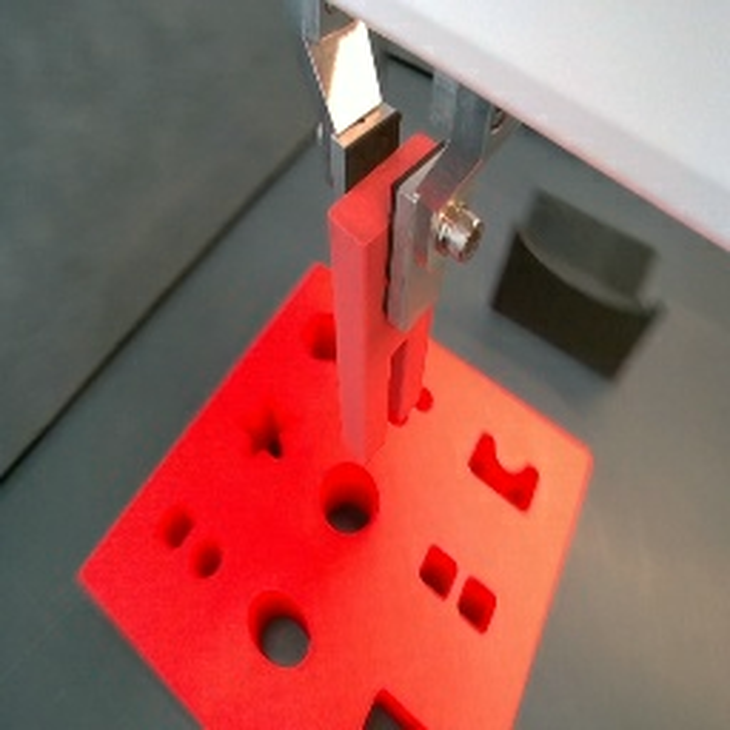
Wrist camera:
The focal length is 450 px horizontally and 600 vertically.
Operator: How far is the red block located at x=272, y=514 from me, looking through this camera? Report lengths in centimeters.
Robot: Maybe 27.0 cm.
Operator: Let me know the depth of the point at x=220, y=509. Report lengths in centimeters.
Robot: Somewhere near 27.0 cm.
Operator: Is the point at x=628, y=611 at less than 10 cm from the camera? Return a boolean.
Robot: False
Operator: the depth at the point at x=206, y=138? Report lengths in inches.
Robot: The point at x=206, y=138 sits about 16.7 in away.
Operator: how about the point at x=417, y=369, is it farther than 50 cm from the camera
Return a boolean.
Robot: False
